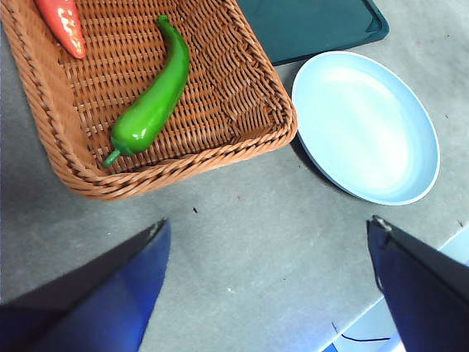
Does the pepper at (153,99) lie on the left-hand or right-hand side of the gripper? Left, that's it.
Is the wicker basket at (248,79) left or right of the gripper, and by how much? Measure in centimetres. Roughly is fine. 2 cm left.
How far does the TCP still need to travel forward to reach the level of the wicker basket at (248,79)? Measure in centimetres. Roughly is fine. Close to 24 cm.
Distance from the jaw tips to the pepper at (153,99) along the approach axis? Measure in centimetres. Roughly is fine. 19 cm along the approach axis.
